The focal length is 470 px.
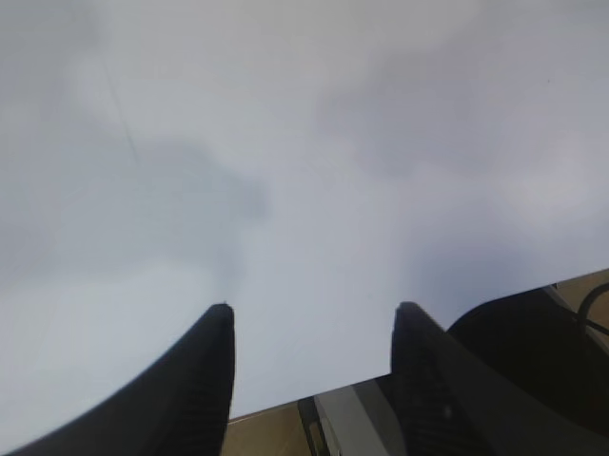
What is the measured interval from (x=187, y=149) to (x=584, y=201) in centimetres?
21.8

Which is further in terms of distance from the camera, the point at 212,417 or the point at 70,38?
the point at 70,38

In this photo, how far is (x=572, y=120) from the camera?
0.258m

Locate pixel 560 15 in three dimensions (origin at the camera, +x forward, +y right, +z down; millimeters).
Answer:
(252, 137, -105)

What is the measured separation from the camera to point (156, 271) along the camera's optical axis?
23.9cm

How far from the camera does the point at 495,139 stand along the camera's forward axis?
25.4 centimetres

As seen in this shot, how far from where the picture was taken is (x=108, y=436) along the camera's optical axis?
2.56 inches

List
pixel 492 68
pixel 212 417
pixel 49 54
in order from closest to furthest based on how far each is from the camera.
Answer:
pixel 212 417, pixel 49 54, pixel 492 68

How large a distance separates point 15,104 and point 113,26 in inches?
2.36

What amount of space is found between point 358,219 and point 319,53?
3.47 inches

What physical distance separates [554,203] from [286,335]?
16.4 cm

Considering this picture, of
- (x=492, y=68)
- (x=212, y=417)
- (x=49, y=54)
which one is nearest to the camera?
(x=212, y=417)

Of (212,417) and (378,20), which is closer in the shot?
(212,417)

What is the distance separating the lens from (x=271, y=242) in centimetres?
24.5

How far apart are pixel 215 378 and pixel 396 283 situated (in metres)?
0.171

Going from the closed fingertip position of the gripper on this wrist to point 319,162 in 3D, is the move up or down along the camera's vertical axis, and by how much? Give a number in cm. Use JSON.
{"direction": "up", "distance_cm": 5.8}

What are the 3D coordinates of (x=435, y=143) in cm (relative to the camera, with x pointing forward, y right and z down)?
(25.1, 7.0, -3.7)

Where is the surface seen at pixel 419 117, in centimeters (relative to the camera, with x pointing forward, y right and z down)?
(24.8, 6.1, -5.0)

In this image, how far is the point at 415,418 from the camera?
100 mm

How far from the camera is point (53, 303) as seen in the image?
0.770 ft

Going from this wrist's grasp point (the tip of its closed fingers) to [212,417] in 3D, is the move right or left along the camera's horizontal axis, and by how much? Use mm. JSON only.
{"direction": "left", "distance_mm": 21}

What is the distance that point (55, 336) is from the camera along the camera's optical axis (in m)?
0.236

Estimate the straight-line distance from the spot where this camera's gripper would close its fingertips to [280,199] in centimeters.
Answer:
13.0

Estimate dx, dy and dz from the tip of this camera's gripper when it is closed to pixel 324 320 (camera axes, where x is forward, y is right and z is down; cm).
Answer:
(13.1, 0.9, 2.6)

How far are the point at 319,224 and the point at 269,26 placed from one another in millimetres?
104

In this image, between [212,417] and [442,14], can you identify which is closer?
[212,417]

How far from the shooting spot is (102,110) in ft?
0.754
